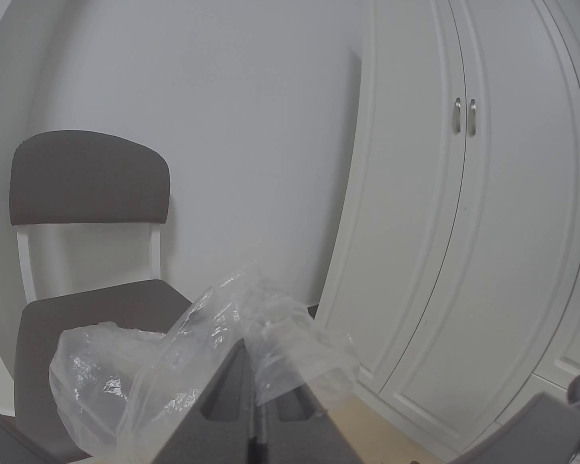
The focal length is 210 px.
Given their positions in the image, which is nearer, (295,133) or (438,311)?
(438,311)

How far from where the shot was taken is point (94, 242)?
443mm

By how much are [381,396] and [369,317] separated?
319 millimetres

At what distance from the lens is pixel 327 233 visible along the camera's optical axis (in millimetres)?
1134

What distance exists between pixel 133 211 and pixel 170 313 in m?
0.26

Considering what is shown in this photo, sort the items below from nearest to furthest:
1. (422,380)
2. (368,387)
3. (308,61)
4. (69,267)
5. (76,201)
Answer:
(76,201) → (69,267) → (422,380) → (368,387) → (308,61)

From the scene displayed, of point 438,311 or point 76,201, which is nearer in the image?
point 76,201

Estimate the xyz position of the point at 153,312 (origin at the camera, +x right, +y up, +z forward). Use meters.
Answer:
(-0.281, -0.173, 0.358)

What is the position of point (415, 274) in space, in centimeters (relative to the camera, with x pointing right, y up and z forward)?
(39.7, -12.8, 60.4)

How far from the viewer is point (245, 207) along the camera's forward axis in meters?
0.77

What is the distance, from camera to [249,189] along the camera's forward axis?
2.496 ft

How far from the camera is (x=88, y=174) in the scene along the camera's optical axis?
0.30 meters

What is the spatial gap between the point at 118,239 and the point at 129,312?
0.29m

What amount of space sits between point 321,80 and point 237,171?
2.010ft

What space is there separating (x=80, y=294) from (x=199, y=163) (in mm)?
512

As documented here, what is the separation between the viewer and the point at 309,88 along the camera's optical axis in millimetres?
811

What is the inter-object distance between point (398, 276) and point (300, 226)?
488 millimetres

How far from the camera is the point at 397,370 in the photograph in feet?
1.99

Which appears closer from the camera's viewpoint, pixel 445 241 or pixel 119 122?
pixel 119 122

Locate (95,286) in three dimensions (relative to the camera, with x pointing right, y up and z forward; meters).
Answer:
(-0.604, -0.175, 0.462)

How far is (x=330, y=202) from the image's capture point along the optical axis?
1083 millimetres

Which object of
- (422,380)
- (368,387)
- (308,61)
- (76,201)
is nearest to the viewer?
(76,201)

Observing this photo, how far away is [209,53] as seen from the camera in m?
0.52
